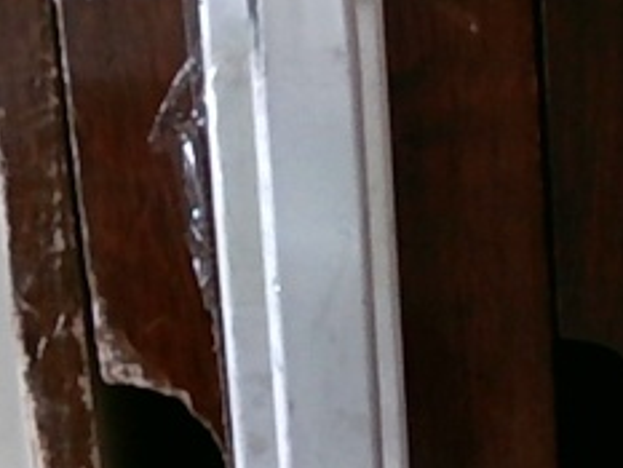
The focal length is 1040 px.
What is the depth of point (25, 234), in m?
0.181
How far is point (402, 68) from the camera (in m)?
0.179
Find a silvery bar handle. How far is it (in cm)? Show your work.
Location: (306, 367)
Opposite edges: (223, 358), (399, 348)
Size in pixels = √((399 − 223)² + (358 − 348)²) = 176 px
Real size ≈ 3.0 cm
Depth = focal length × real size / size in pixels = 1040 × 3.0 / 176 = 17.7 cm
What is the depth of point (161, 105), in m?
0.176
